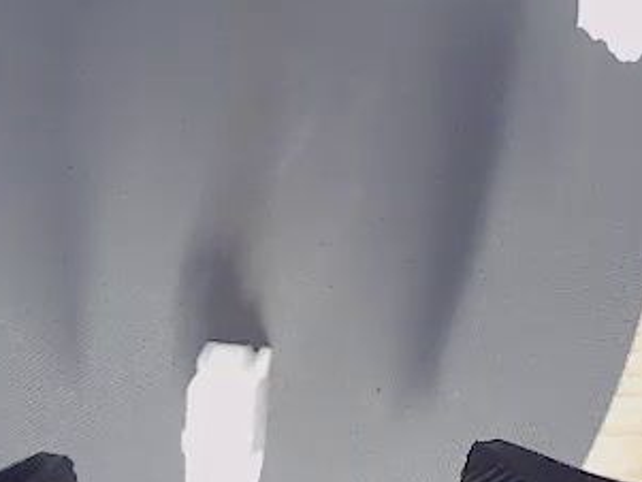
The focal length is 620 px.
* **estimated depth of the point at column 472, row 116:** 0.104 m.
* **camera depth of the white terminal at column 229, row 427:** 0.085 m.
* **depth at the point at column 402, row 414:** 0.107 m.
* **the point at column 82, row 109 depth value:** 0.103 m.
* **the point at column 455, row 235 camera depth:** 0.105 m.
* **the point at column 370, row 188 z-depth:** 0.104 m.
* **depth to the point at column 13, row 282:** 0.105 m.
